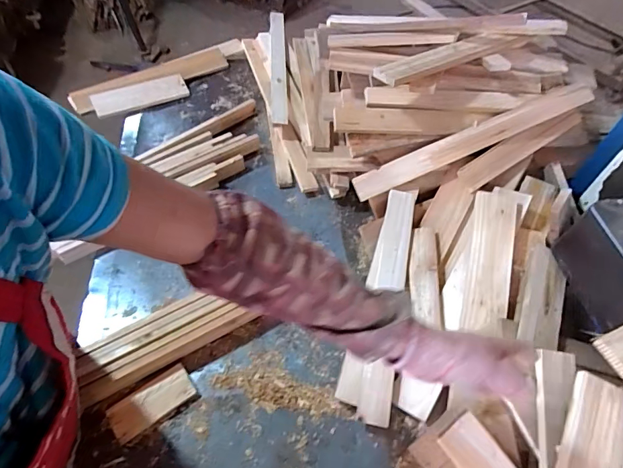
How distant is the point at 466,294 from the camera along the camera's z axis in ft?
2.25

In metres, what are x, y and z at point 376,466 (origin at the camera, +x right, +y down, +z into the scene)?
(0.101, 0.358, 0.615)

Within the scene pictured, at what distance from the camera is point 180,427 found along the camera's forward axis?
2.101 ft

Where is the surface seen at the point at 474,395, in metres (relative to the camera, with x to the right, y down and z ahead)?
(0.237, 0.235, 0.581)

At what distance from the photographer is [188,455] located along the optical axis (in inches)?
24.42

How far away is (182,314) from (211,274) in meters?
0.34

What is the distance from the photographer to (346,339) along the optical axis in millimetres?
423

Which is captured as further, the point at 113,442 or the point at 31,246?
the point at 113,442

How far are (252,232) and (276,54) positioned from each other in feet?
3.12

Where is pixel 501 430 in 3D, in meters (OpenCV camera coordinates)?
(0.262, 0.270, 0.550)

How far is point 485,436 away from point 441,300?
0.23 meters

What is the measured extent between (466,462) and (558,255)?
14.55 inches

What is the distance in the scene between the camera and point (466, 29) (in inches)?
32.55

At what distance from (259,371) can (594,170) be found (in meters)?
0.75

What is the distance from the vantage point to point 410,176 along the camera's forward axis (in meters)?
0.81

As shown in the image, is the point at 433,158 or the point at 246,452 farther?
the point at 433,158

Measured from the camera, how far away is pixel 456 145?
80.0 centimetres

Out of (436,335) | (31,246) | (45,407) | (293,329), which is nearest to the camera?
(31,246)

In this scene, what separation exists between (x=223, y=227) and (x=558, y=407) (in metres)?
0.50

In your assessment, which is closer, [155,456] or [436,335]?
[436,335]

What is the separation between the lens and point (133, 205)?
30.4 centimetres

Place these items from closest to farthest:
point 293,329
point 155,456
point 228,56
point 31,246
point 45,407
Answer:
point 31,246 → point 45,407 → point 155,456 → point 293,329 → point 228,56

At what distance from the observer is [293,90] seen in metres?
1.07
